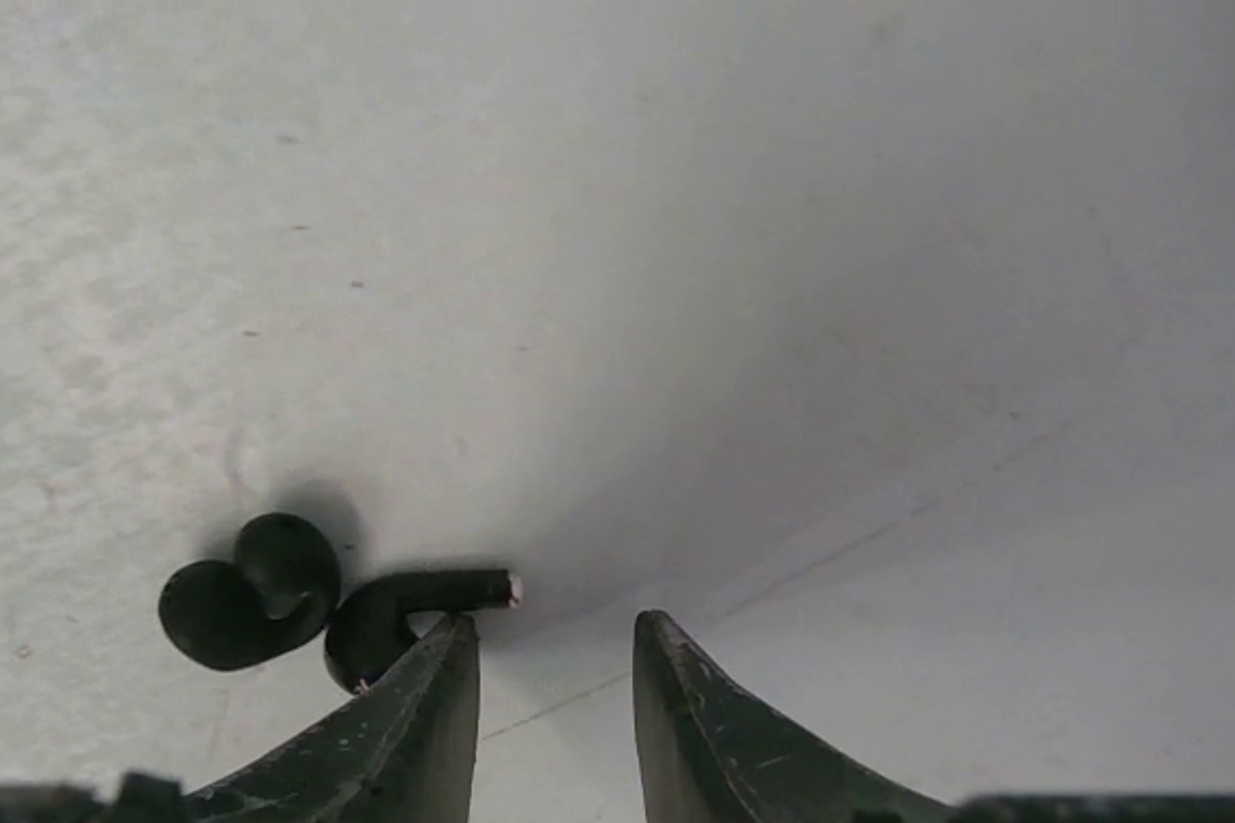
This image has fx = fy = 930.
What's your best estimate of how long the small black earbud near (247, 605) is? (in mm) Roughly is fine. About 27 millimetres
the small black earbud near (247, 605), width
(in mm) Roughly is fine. About 16 millimetres
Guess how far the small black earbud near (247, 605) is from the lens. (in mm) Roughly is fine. About 136 millimetres
